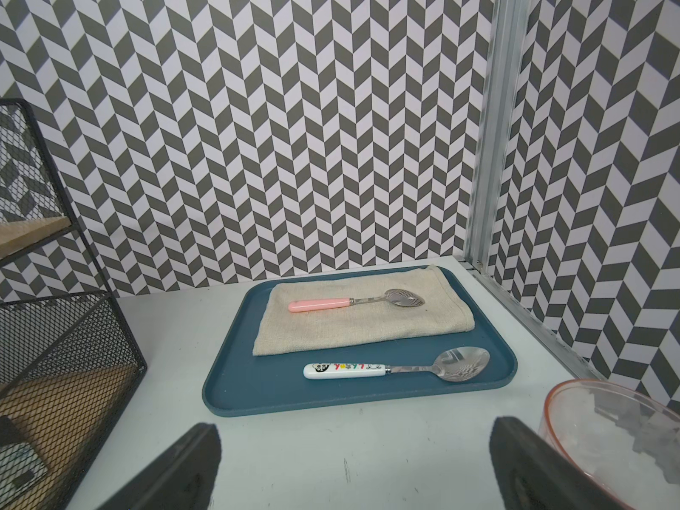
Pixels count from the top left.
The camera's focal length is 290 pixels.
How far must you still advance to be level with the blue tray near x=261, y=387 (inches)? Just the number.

5.6

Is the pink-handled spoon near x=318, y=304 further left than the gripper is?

Yes.

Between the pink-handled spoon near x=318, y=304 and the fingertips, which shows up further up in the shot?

The pink-handled spoon near x=318, y=304.

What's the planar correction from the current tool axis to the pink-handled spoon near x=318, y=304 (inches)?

left 0.6 / down 5.3

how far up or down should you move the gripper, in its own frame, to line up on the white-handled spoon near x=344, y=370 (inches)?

down 5.3

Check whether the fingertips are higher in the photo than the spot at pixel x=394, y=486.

Yes.

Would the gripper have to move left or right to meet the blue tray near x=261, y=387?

left

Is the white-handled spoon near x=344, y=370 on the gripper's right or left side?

right

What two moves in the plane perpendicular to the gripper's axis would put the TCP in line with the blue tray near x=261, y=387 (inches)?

left 2.7 / down 5.8

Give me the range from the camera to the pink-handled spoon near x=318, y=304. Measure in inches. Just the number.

15.2

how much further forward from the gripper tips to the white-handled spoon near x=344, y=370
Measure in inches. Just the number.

6.0

